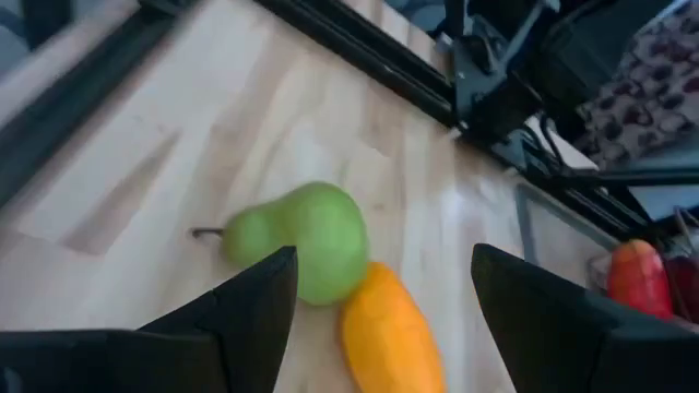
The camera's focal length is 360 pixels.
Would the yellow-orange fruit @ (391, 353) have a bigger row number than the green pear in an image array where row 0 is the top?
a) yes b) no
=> a)
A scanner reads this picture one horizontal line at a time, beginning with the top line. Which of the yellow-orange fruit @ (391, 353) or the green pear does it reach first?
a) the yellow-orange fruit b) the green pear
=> b)
